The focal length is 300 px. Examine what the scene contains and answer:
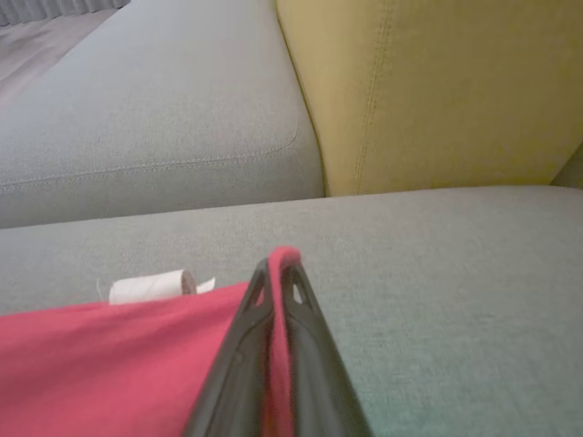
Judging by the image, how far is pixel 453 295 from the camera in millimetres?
199

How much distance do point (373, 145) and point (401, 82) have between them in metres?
0.073

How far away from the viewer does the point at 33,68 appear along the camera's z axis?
1742 mm

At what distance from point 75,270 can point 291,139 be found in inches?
12.28

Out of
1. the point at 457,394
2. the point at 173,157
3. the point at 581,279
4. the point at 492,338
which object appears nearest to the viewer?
the point at 457,394

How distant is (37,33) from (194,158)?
3119 millimetres

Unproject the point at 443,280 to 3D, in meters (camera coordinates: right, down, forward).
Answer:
(0.104, 0.043, 0.208)

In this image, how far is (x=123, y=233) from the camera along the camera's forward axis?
0.261 metres

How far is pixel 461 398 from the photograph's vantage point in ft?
0.496

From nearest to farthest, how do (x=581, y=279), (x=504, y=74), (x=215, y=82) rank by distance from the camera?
(x=581, y=279) < (x=504, y=74) < (x=215, y=82)

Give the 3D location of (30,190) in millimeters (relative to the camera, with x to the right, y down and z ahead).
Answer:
(-351, -39, 381)

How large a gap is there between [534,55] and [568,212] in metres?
0.145

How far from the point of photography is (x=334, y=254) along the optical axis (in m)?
0.227

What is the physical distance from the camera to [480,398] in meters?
0.151

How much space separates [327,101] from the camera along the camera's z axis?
0.417 meters

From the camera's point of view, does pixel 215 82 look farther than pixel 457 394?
Yes

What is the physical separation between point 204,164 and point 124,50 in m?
0.420

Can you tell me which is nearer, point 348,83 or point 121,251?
point 121,251

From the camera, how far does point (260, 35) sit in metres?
0.718

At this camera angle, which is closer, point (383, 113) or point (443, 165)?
point (383, 113)

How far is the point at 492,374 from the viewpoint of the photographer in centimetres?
16.0

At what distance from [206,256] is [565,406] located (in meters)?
0.234

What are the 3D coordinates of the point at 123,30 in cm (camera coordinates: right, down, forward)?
(-41.9, -47.0, 74.9)
